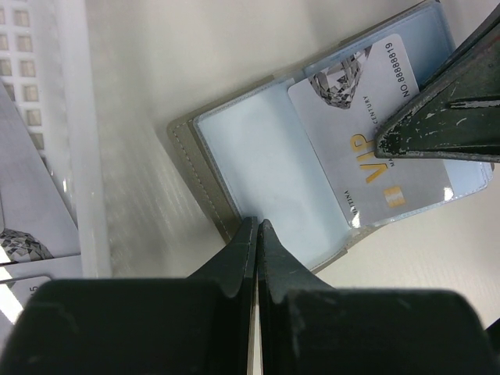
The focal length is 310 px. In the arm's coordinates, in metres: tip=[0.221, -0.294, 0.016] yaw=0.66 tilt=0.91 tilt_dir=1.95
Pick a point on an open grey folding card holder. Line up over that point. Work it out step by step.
Open grey folding card holder: at (250, 156)
Spot straight below the gripper: (251, 225)
Gap right in the picture ≈ -0.002 m
Gap up in the picture ≈ 0.035 m
Picture right, in the arm's axes = (cos(yaw), sin(yaw)) = (cos(0.66), sin(0.66)) = (0.790, 0.613)
Picture up, in the arm's axes = (-sin(yaw), cos(yaw)) = (-0.613, 0.790)
Move = gap right * picture right + gap up * picture up = -0.002 * (0.790, 0.613) + 0.035 * (-0.613, 0.790) = (-0.023, 0.026) m
Goal = tip + move = (0.221, -0.294) + (-0.023, 0.026) = (0.198, -0.268) m
Distance to move = sqrt((-0.023)^2 + 0.026^2) = 0.035 m
Lined up to begin with (within 0.02 m)? 0.035 >= 0.02, so no
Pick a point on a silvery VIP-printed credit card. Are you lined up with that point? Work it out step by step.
Silvery VIP-printed credit card: at (344, 129)
Spot straight below the gripper: (251, 225)
Gap right in the picture ≈ 0.043 m
Gap up in the picture ≈ 0.049 m
Picture right, in the arm's axes = (cos(yaw), sin(yaw)) = (cos(0.66), sin(0.66)) = (0.790, 0.613)
Picture up, in the arm's axes = (-sin(yaw), cos(yaw)) = (-0.613, 0.790)
Move = gap right * picture right + gap up * picture up = 0.043 * (0.790, 0.613) + 0.049 * (-0.613, 0.790) = (0.004, 0.065) m
Goal = tip + move = (0.221, -0.294) + (0.004, 0.065) = (0.225, -0.229) m
Distance to move = sqrt(0.004^2 + 0.065^2) = 0.065 m
Lined up (within 0.02 m)? 0.065 >= 0.02, so no
